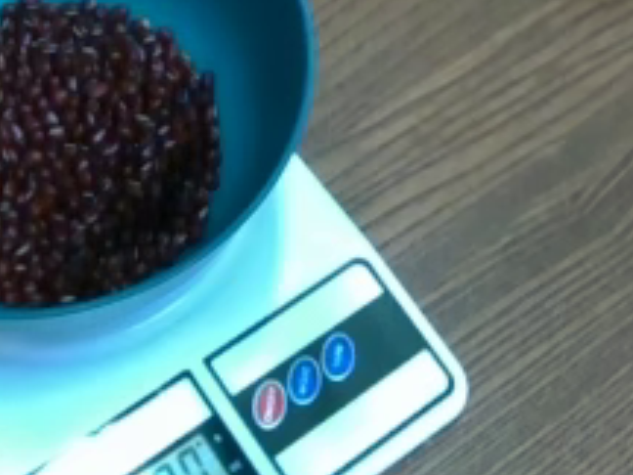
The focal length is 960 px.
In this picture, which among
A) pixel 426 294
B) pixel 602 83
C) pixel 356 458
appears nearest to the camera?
pixel 356 458

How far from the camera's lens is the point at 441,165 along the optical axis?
0.384 m

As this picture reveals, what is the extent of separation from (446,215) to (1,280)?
172mm

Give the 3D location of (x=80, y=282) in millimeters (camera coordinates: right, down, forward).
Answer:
(-75, 14, 295)

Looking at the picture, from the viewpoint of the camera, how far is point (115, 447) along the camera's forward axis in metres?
0.304

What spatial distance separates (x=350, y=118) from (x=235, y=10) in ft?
0.282

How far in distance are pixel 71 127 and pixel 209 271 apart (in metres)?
0.068

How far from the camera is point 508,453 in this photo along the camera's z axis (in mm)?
341

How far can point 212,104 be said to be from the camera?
0.329 meters

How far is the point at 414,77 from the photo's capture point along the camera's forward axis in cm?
39.9

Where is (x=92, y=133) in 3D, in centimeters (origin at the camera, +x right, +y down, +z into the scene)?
(-7.5, -3.5, 31.1)

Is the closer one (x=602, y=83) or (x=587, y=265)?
(x=587, y=265)

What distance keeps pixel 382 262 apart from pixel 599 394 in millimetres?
90

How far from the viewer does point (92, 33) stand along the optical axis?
330 millimetres

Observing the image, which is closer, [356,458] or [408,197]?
[356,458]

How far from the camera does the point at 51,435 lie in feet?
0.988

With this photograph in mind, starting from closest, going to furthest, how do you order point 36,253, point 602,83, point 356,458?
point 36,253 < point 356,458 < point 602,83

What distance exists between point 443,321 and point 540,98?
10.8 cm

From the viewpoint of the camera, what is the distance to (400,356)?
0.332m

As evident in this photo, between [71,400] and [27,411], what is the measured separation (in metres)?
0.015

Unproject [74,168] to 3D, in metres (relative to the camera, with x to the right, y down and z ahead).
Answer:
(-0.080, -0.023, 0.306)

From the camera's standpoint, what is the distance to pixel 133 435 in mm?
306

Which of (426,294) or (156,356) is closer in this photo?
(156,356)
